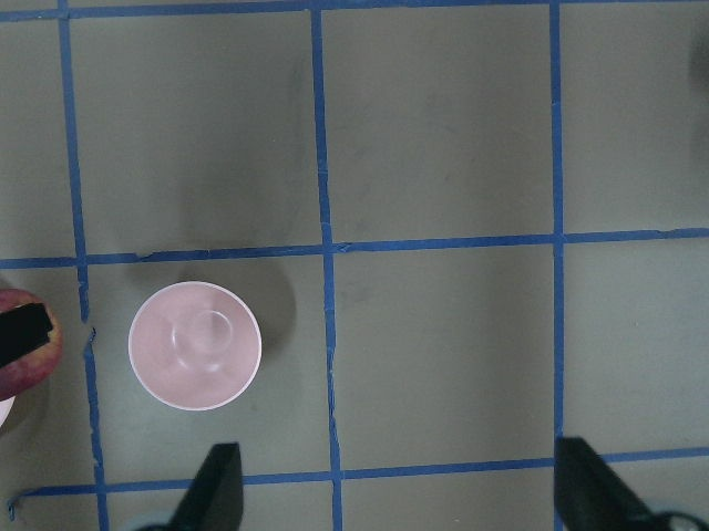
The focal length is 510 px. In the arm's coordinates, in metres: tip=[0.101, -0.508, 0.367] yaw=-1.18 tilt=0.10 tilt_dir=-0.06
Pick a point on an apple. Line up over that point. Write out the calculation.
Apple: at (23, 373)
Spot straight below the gripper: (356, 320)
Gap right in the picture: about -0.244 m
Gap up in the picture: about -0.015 m
Picture right, in the arm's axes = (cos(yaw), sin(yaw)) = (cos(-1.18), sin(-1.18)) = (0.381, -0.925)
Picture up, in the arm's axes = (-sin(yaw), cos(yaw)) = (0.925, 0.381)
Move = gap right * picture right + gap up * picture up = -0.244 * (0.381, -0.925) + (-0.015) * (0.925, 0.381) = (-0.107, 0.220) m
Target = tip + move = (0.101, -0.508) + (-0.107, 0.220) = (-0.006, -0.288) m
Length of the move = sqrt((-0.107)^2 + 0.220^2) = 0.245 m
Lined up before the move (within 0.02 m)? 0.245 >= 0.02, so no
